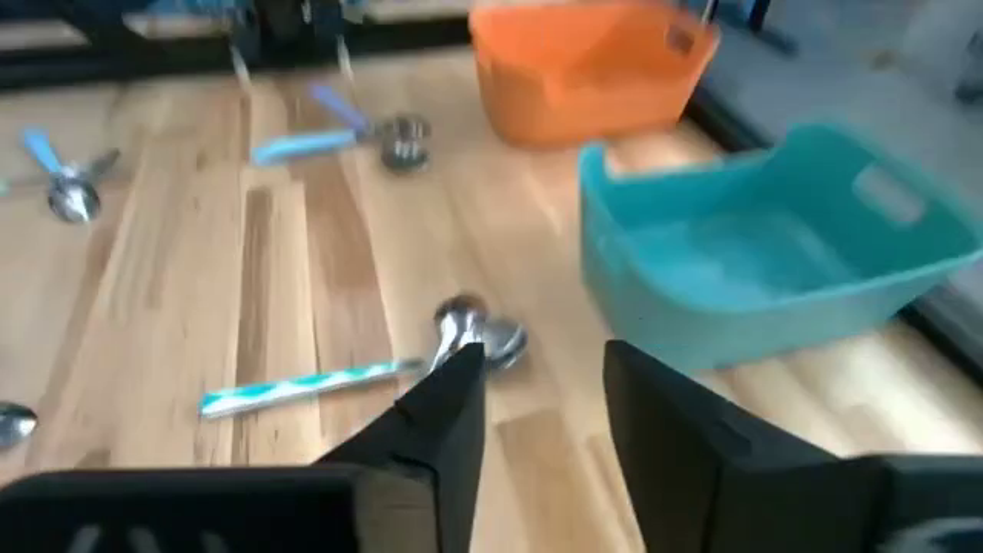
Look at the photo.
Would packing the light blue handle at (304, 145) away shrink the tally of items left of the gripper in the camera's view?
A: no
B: yes
B: yes
With scissors working up from the picture's bottom, which of the light blue handle at (304, 145) or the teal-and-white striped handle at (248, 398) do they reach first?
A: the light blue handle
B: the teal-and-white striped handle
B: the teal-and-white striped handle
If a marble started at the light blue handle at (304, 145) and rolled straight toward the left edge of the photo, would it cross the photo's centre line?
A: yes
B: no
B: no
